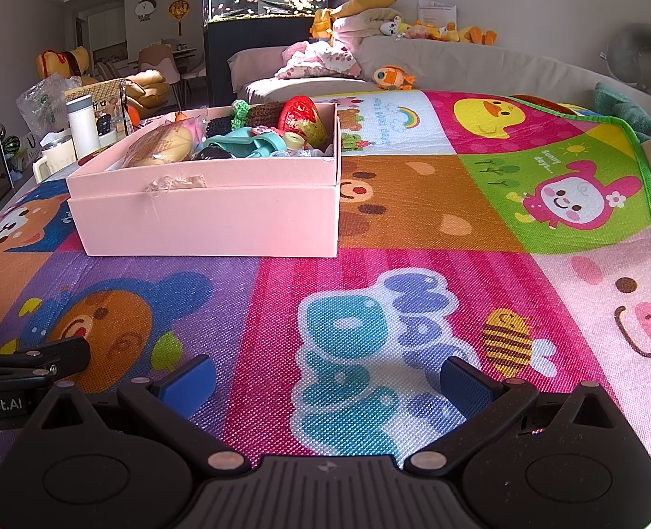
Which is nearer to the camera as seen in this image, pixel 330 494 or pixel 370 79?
pixel 330 494

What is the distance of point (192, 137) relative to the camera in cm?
25.4

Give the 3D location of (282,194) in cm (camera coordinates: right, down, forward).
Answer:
(-2.5, -4.1, 19.7)

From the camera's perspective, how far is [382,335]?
0.171m

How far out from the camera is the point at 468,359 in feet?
0.516

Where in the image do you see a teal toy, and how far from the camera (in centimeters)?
[249,145], 23.4 centimeters

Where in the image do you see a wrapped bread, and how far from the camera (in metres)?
[161, 145], 0.230 metres

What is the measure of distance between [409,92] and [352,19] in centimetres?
163.8

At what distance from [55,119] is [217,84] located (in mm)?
1513

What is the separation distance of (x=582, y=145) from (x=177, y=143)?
0.440m

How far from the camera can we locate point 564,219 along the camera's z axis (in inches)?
10.45

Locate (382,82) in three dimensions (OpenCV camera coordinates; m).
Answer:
(0.252, -0.810, 1.361)

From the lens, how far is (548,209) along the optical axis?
11.09 inches

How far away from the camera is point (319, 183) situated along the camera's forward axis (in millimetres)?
194

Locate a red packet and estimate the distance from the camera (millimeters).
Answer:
(299, 112), 301 millimeters

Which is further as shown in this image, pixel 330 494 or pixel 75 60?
pixel 75 60

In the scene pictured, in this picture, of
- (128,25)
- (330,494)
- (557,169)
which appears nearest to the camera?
(330,494)

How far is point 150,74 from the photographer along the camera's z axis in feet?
6.656

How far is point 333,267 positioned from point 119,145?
0.721 feet

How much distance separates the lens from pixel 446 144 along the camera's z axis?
0.400 m
